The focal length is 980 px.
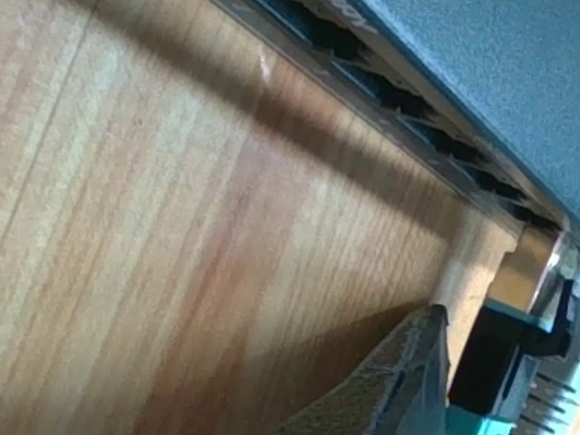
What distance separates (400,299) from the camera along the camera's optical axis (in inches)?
5.66

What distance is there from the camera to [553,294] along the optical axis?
144 mm

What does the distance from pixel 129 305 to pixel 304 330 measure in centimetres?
3.0

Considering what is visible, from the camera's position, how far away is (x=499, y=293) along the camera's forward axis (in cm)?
14.3

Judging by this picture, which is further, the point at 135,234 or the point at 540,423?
the point at 540,423

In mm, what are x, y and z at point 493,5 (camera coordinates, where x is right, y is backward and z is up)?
(20, -92, 21)

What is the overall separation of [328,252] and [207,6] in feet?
0.13

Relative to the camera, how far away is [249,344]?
0.12 meters

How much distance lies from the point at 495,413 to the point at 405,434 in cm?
4.6

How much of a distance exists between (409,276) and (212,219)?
44 millimetres

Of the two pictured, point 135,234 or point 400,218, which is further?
point 400,218

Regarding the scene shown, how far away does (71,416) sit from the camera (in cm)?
10.3

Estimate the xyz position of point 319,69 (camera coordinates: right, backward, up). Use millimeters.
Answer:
(4, -105, 16)

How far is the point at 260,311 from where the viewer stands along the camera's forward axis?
0.394 feet

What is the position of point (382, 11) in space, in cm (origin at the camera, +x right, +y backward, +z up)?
(0.8, -8.0, 1.7)

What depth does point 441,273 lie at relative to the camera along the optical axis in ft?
0.50

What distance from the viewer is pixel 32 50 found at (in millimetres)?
87

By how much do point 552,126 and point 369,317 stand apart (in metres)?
0.04

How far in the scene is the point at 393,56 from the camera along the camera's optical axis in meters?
0.09
